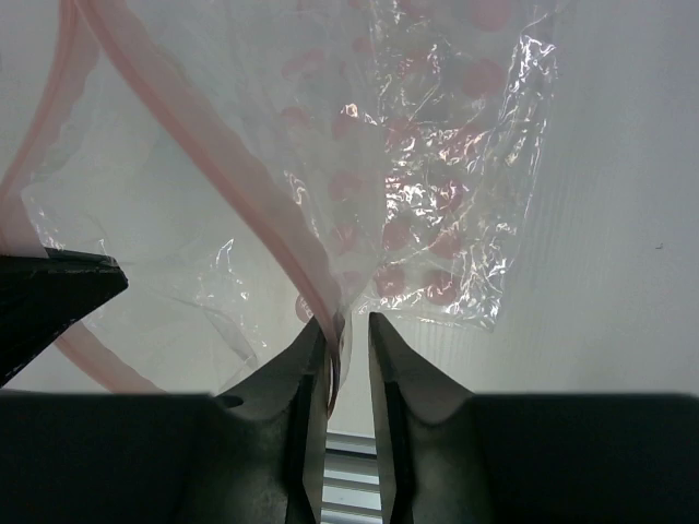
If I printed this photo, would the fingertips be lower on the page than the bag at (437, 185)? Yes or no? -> Yes.
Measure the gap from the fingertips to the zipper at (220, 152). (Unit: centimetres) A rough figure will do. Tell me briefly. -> The Euclidean distance from the gripper fingertips to the zipper at (220, 152) is 24 cm.
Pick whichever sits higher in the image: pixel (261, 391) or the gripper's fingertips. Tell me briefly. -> The gripper's fingertips are higher in the image.
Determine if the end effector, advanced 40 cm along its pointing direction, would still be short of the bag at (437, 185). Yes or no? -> No
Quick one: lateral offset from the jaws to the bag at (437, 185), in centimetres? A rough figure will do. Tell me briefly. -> The left/right gap between the gripper fingers and the bag at (437, 185) measures 6 cm right.
